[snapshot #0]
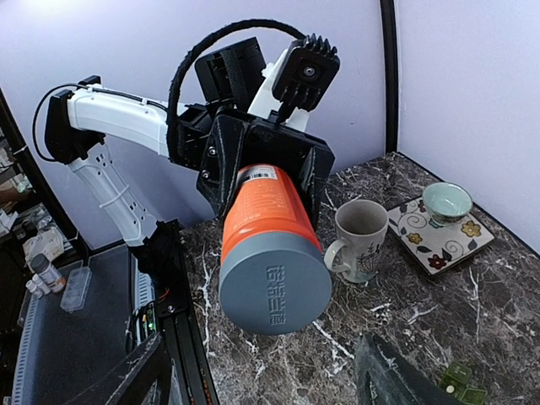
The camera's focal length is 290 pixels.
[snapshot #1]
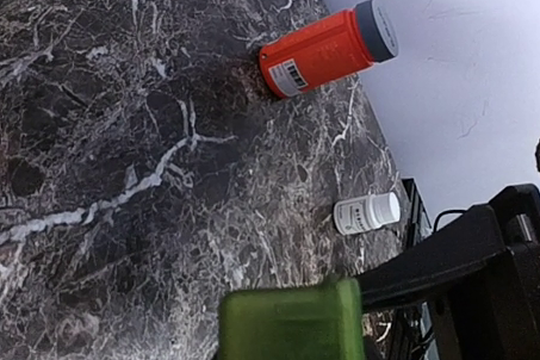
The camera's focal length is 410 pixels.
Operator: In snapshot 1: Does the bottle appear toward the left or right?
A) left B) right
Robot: B
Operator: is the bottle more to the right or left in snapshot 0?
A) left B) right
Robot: A
